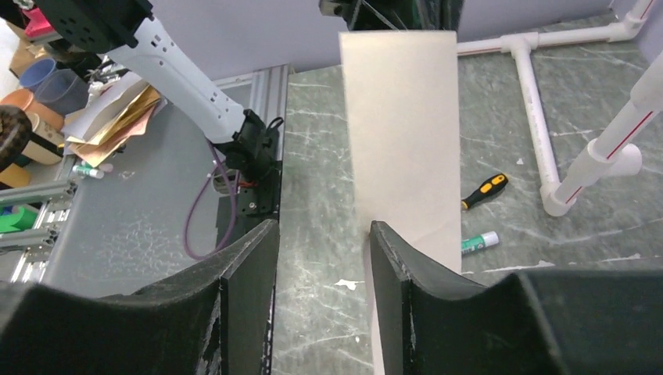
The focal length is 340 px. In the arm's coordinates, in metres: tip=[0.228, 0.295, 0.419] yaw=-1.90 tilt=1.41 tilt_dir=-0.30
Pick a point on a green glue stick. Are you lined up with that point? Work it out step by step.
Green glue stick: at (486, 240)
Going straight down, the gripper lands at: (393, 338)
Gap right in the picture ≈ 0.154 m
Gap up in the picture ≈ 0.132 m
Picture right, in the arm's axes = (cos(yaw), sin(yaw)) = (cos(-1.90), sin(-1.90)) = (-0.323, -0.946)
Picture up, in the arm's axes = (-sin(yaw), cos(yaw)) = (0.946, -0.323)
Move = gap right × picture right + gap up × picture up = 0.154 × (-0.323, -0.946) + 0.132 × (0.946, -0.323) = (0.075, -0.188) m
Goal = tip + move = (0.228, 0.295) + (0.075, -0.188) = (0.303, 0.107) m
Length of the move = √(0.075² + (-0.188)²) = 0.202 m
Lined up (within 0.02 m)? 0.202 ≥ 0.02, so no
